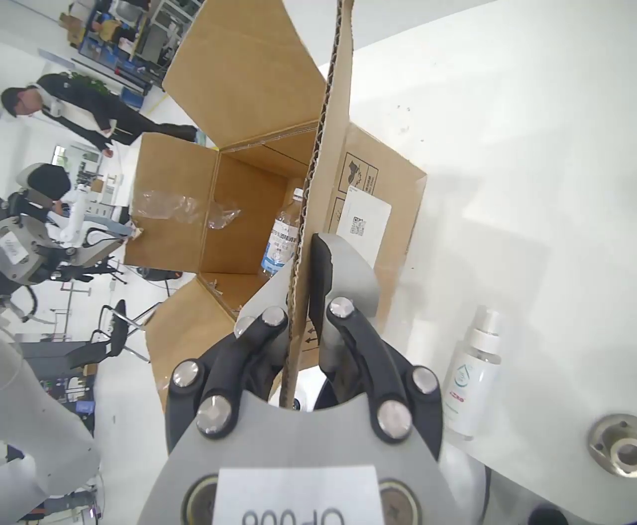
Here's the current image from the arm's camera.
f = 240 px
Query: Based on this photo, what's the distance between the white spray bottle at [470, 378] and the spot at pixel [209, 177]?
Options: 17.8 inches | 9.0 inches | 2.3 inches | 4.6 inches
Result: 17.8 inches
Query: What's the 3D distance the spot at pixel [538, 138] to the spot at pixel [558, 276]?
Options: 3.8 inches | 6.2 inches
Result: 6.2 inches
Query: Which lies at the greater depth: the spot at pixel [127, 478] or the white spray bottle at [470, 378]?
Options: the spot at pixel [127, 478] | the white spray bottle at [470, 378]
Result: the spot at pixel [127, 478]
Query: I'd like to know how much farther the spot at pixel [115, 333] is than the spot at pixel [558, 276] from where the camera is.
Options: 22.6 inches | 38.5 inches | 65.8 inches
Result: 65.8 inches
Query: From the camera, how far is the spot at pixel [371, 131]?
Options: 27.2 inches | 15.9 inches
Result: 15.9 inches
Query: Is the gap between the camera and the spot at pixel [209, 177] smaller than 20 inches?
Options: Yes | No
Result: Yes
